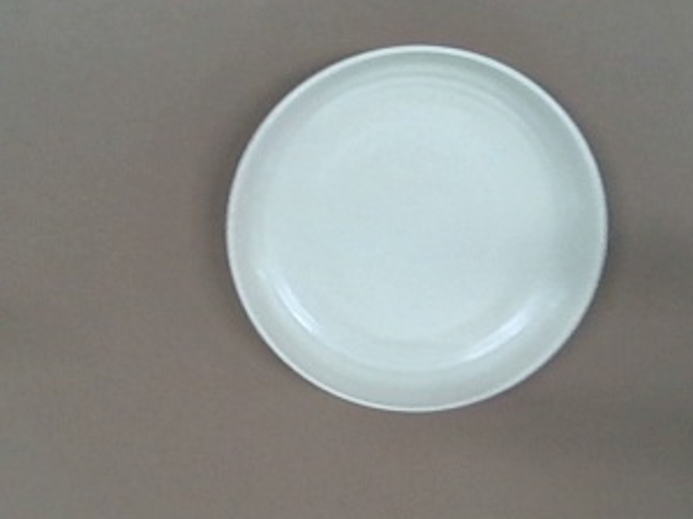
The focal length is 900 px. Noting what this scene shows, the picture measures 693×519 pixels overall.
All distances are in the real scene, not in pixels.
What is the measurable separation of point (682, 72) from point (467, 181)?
122mm

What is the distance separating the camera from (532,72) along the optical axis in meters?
0.478

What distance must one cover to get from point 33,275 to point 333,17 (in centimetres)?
22.9

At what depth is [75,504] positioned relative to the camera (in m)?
0.560

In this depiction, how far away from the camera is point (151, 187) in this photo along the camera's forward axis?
50.5 cm

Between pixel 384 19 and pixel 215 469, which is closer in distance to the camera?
pixel 384 19

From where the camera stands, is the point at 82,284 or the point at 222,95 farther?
the point at 82,284

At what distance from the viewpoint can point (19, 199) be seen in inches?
20.10

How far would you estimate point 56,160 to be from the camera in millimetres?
503

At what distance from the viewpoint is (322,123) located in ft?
1.573

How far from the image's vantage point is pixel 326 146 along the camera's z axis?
0.485 metres

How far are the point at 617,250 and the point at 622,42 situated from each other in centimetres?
11.0

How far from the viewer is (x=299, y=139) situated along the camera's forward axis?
48.0cm

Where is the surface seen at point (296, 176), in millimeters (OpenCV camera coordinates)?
(-28, -45, 489)

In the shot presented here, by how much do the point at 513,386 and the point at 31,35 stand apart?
335mm

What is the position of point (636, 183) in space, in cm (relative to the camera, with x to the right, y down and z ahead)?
(15.5, -4.0, 48.9)

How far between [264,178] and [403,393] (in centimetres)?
14.5

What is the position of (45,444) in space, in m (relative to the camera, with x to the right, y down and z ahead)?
(-0.190, 0.117, 0.550)

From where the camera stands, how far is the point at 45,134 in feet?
1.641

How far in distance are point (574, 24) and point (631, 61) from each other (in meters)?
0.036
